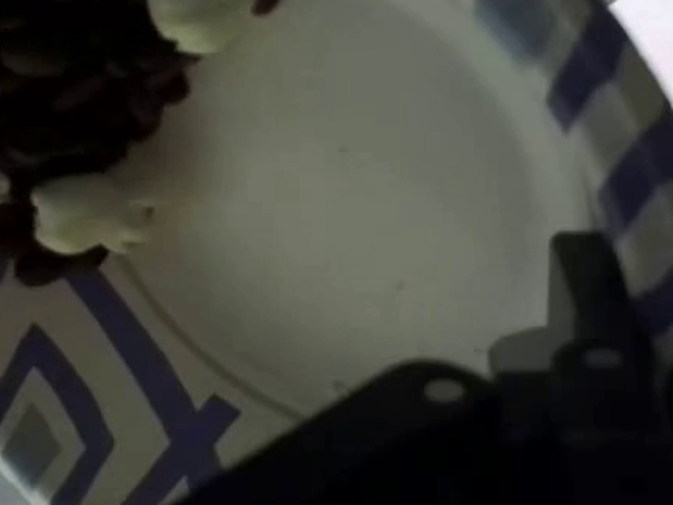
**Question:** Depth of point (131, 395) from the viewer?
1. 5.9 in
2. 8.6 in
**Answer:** 2

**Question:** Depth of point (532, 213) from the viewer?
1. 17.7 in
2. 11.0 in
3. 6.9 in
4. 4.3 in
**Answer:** 3

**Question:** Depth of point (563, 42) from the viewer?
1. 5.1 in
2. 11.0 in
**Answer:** 1

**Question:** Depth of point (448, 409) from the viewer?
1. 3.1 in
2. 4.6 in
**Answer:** 2

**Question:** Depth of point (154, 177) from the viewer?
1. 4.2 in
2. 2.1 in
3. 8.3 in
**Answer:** 3

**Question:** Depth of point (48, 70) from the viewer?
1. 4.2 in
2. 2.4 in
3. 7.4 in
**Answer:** 3

